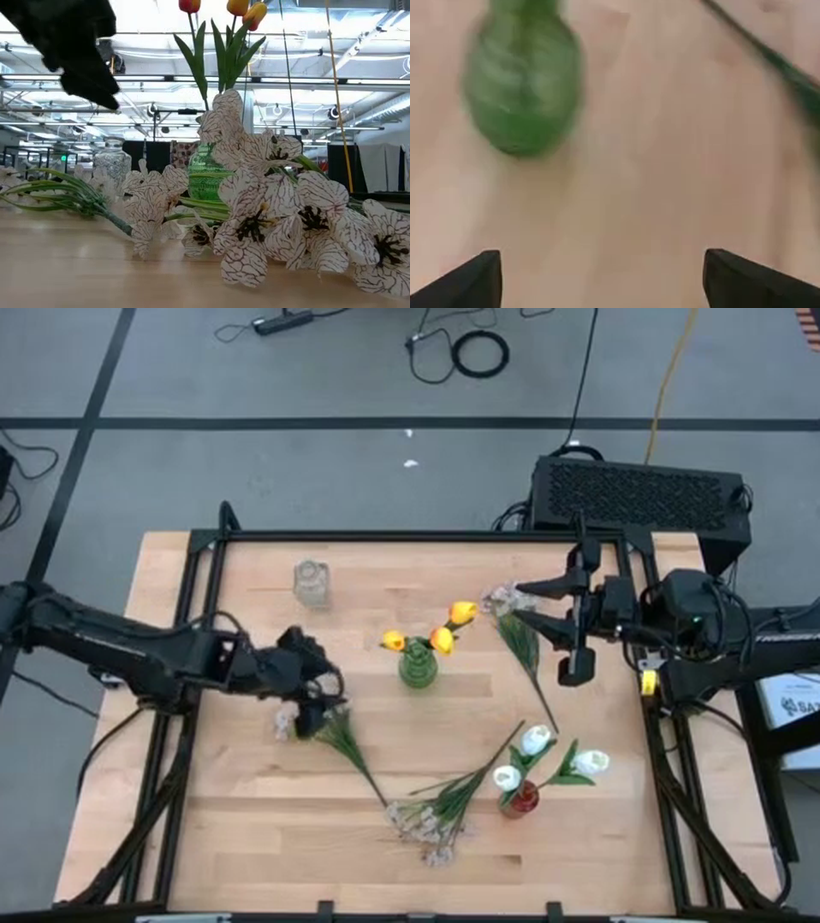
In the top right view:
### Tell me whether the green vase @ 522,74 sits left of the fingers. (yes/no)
yes

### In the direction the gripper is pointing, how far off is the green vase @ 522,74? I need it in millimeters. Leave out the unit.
128

